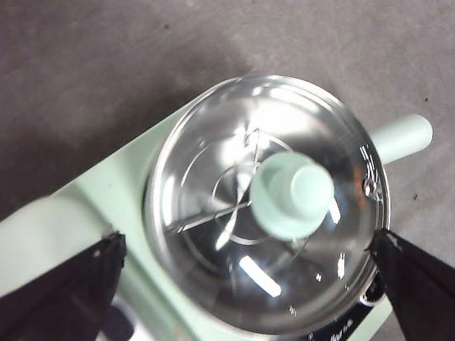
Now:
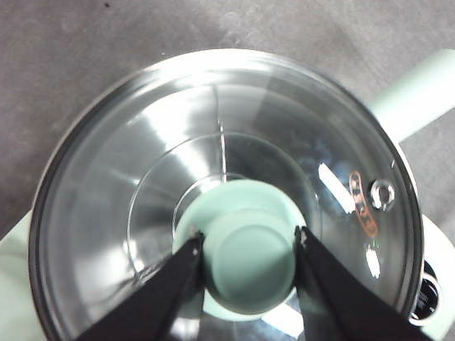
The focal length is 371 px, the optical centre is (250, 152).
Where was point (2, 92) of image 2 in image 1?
[70, 72]
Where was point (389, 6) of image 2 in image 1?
[369, 77]
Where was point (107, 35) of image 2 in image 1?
[163, 49]
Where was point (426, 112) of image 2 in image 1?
[396, 146]
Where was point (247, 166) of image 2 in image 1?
hidden
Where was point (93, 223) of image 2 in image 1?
[180, 168]
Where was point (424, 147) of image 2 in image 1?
hidden
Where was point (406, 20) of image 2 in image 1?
[379, 89]
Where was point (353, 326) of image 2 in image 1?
on the gripper
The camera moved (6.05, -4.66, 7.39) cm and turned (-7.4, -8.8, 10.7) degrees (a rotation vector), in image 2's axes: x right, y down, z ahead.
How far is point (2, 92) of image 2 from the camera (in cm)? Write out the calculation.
Same point in image 1: (70, 72)
Lens distortion: small
Without the rotation = (70, 72) rotated by (7.4, 8.8, -10.7) degrees = (116, 56)
Parallax in x = 116 - 2 = 114 px
Pixels from centre = 116 - 250 = -134 px
Depth = (focal length · move right - pixels from centre · move ahead) / parallax = (371 · 6.05 - (-134) · 7.39) / 114 = (2244.55 - (-990.26)) / 114 = 3234.81 / 114 = 28.4 cm
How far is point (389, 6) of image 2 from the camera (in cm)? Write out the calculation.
Same point in image 1: (369, 77)
Lens distortion: small
Without the rotation = (369, 77) rotated by (7.4, 8.8, -10.7) degrees = (419, -10)
Parallax in x = 419 - 389 = 30 px
Pixels from centre = 419 - 250 = 169 px
Depth = (focal length · move right - pixels from centre · move ahead) / parallax = (371 · 6.05 - 169 · 7.39) / 30 = (2244.55 - 1248.91) / 30 = 995.64 / 30 = 33.2 cm
